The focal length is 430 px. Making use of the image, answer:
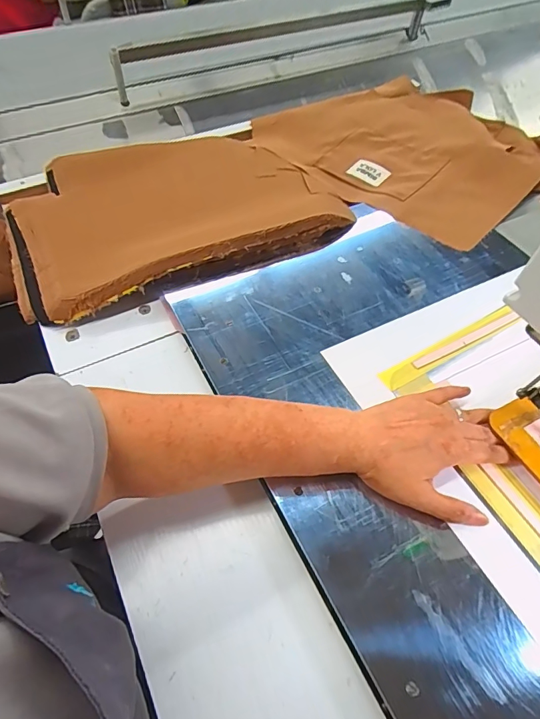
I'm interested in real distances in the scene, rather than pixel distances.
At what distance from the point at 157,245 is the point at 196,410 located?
11.65 inches

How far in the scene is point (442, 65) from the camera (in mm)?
1153

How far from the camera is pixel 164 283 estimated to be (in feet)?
1.718

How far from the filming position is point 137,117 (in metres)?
0.884

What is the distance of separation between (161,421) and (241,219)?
0.363 metres

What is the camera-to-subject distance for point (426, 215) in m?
0.627

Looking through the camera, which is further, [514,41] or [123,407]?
[514,41]

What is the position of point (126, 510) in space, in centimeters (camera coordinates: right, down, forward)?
(-13.3, 14.0, 38.1)

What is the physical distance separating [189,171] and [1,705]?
2.082 feet

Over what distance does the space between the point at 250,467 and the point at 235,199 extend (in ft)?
1.380

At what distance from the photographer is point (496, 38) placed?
119.0 cm

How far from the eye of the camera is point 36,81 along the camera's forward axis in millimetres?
795

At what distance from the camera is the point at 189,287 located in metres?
0.539

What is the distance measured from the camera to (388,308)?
522 mm

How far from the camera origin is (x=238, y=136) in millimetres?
750

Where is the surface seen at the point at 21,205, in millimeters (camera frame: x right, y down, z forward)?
(-349, -215, 586)

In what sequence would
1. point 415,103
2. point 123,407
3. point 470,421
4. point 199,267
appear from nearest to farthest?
point 123,407 → point 470,421 → point 199,267 → point 415,103

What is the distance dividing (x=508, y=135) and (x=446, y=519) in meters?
0.713

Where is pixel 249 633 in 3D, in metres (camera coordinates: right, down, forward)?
(-0.017, 0.222, 0.334)

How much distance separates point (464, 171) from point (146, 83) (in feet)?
2.139

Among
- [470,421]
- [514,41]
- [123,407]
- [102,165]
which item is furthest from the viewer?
[514,41]

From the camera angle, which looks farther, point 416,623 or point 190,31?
point 190,31
